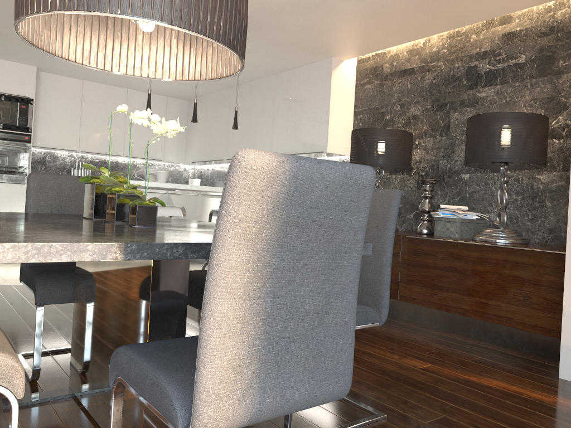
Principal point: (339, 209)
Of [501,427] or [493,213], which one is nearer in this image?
[501,427]

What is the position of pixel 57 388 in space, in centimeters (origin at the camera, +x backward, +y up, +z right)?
(-216, -79, -124)

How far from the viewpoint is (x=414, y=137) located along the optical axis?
4838mm

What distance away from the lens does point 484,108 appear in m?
4.25

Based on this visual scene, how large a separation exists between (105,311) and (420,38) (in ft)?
12.4

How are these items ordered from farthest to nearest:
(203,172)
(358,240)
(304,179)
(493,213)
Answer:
(203,172) > (493,213) > (358,240) > (304,179)

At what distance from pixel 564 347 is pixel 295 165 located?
2.34 metres

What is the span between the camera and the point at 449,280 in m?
3.60

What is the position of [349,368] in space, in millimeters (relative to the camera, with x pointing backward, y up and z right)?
(-1162, -378, 23)

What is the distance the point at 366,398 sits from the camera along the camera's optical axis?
2.25 meters

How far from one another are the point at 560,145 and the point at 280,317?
3.35 metres

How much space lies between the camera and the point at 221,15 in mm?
1697

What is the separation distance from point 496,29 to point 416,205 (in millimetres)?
1719

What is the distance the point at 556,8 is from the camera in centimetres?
381

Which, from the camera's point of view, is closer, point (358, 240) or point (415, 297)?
point (358, 240)

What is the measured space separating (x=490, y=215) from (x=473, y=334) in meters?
1.13

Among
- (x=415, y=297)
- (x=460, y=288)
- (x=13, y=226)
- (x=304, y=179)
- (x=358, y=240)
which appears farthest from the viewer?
(x=415, y=297)

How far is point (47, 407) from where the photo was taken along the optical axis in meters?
1.97

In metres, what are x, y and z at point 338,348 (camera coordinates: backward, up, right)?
(-1.13, -0.32, 0.00)

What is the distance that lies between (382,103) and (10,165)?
4830 millimetres

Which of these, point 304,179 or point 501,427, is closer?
point 304,179

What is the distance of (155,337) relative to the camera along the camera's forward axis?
150cm

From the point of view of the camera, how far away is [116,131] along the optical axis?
734 cm
